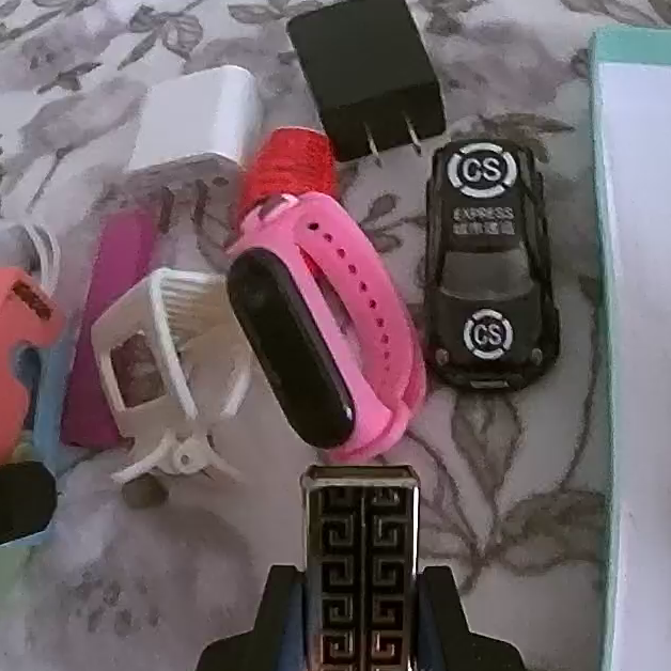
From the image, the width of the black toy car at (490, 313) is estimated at 3.0cm.
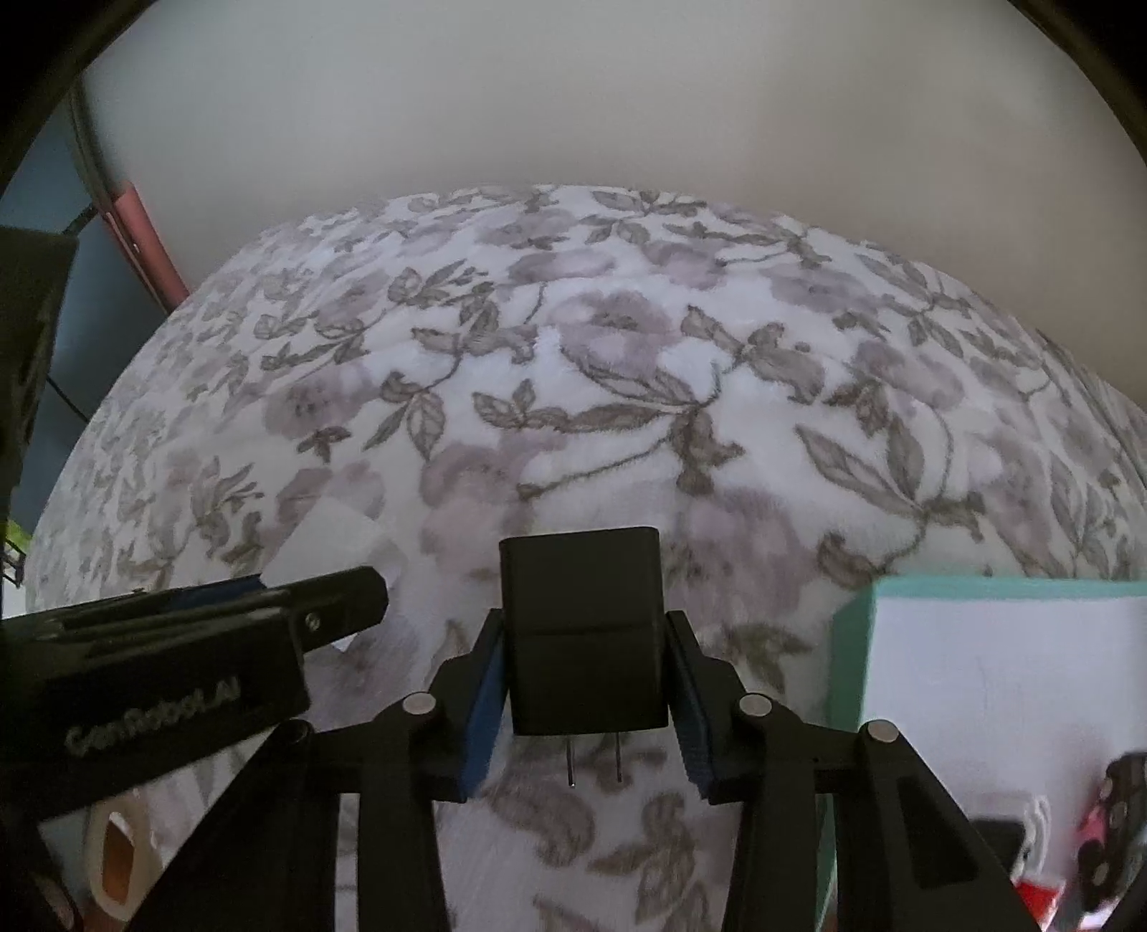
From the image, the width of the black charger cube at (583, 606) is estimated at 3.6cm.
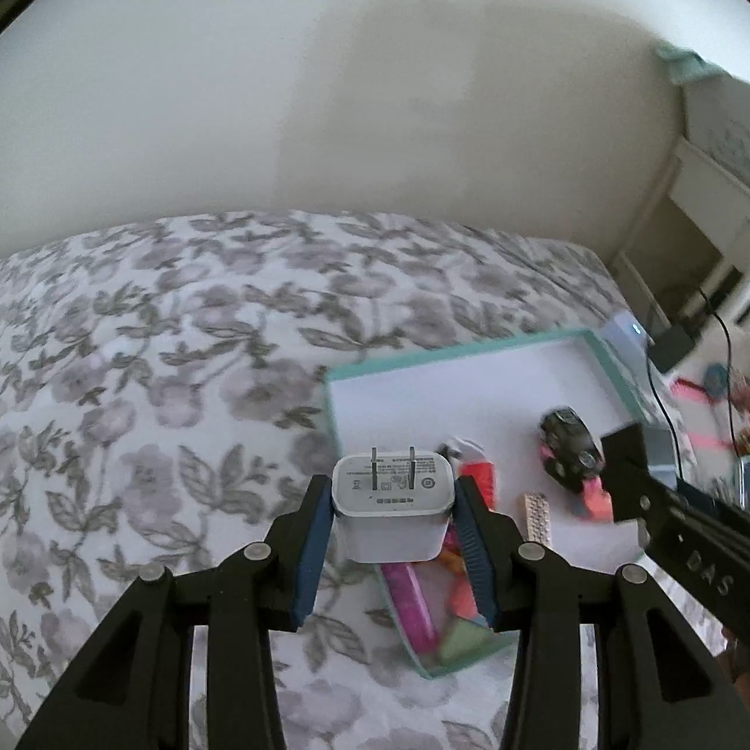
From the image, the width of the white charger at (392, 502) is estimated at 3.6cm.
